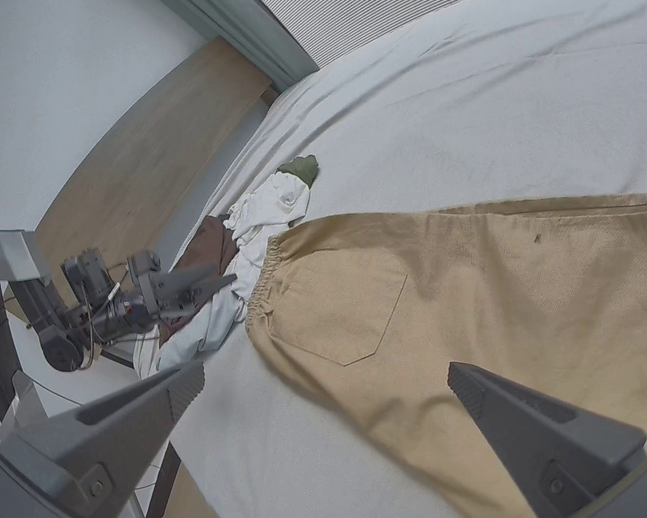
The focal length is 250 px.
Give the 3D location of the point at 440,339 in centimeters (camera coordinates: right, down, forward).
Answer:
(10.1, 7.0, 20.5)

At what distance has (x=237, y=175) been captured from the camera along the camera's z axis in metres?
0.878

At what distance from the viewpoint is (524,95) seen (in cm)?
25.2

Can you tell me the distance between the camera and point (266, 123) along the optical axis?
100.9 cm

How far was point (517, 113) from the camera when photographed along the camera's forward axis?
25.1cm

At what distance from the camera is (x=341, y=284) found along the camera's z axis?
0.274m

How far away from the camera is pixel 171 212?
87.7 centimetres

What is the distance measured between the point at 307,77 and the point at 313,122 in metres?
0.638

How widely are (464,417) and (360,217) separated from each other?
8.91 inches

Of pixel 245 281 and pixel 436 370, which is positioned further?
pixel 245 281

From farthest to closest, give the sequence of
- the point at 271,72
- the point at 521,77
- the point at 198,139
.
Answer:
the point at 271,72, the point at 198,139, the point at 521,77

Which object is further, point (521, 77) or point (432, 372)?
point (521, 77)

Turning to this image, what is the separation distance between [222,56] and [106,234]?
0.994 metres

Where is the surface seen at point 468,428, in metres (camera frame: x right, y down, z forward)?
(0.099, 0.118, 0.144)

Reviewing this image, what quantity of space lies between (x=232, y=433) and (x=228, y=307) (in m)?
0.210

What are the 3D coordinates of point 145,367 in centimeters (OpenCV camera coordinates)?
(-52.5, 32.7, 63.5)

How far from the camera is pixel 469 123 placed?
0.982 feet

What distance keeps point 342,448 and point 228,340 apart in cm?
28.2

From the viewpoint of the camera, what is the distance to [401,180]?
340 millimetres

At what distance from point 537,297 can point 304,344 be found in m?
0.212

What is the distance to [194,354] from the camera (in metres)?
0.454

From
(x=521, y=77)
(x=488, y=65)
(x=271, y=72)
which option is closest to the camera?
(x=521, y=77)

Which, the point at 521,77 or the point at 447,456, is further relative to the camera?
the point at 521,77
